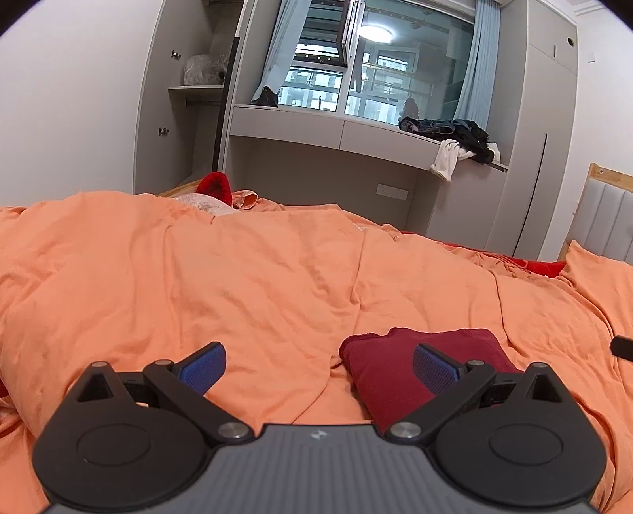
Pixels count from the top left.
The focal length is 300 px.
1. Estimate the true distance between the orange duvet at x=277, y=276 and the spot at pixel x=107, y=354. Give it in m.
0.323
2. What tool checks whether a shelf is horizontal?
A spirit level
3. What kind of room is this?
It looks like a bedroom.
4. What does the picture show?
A robot gripper faces a bed with rumpled orange bedding and a dark red cushion, with built-in cabinets and a window behind.
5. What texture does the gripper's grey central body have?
Fine parallel ridges
